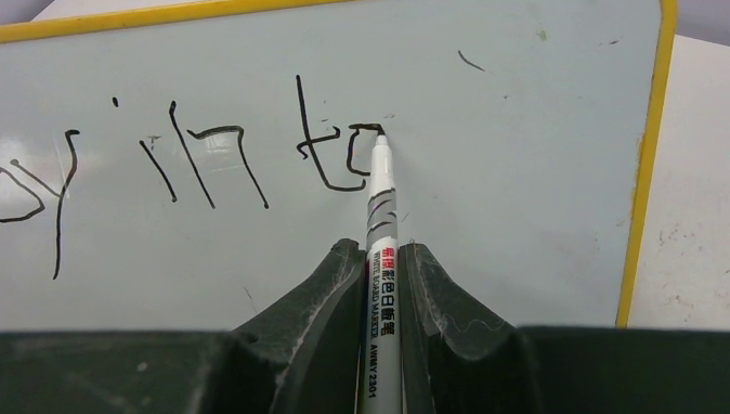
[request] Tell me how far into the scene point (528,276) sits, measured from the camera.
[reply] 21.9 cm
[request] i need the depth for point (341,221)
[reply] 21.0 cm
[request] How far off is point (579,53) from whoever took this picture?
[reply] 17.0 cm
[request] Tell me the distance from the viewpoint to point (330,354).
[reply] 7.0 cm
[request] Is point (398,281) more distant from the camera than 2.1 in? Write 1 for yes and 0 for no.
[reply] 1
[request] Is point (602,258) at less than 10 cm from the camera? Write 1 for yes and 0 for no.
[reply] 0
